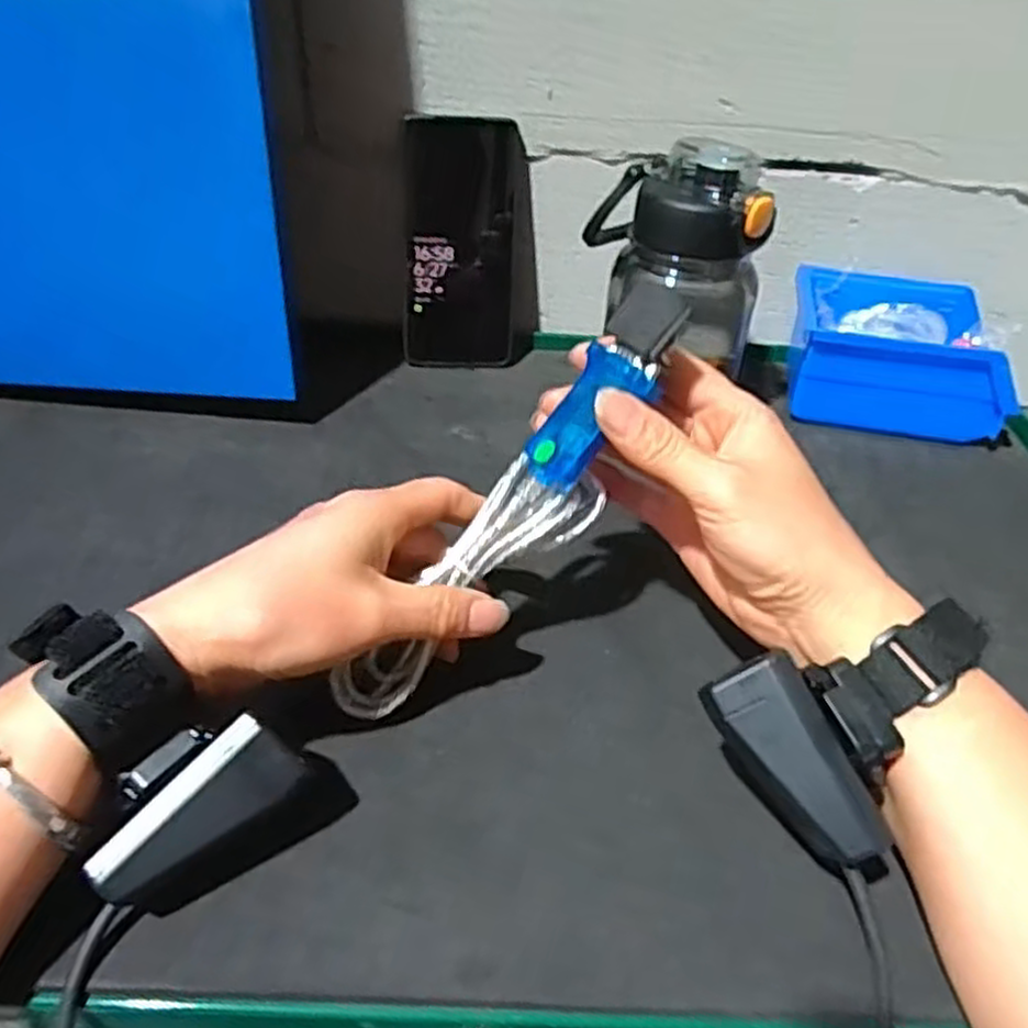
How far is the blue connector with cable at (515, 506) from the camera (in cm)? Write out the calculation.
Edge pixels: (690, 309), (366, 722)
Real size ≈ 21.5 cm
Size in the image = sqrt((690 - 366)^2 + (722 - 309)^2) = 525 px
Focal length ≈ 840 px
Distance = focal length * real size / size in the image = 840 * 21.5 / 525 = 34.4 cm
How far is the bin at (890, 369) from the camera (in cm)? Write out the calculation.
Edge pixels: (788, 359), (1016, 389)
Real size ≈ 15.7 cm
Size in the image = sqrt((1016 - 788)^2 + (389 - 359)^2) = 230 px
Distance = focal length * real size / size in the image = 840 * 15.7 / 230 = 57.3 cm
